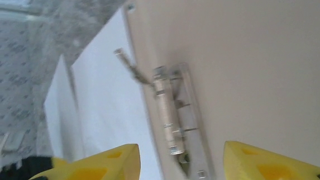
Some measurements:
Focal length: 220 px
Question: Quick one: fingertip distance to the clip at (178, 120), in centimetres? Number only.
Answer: 10.8

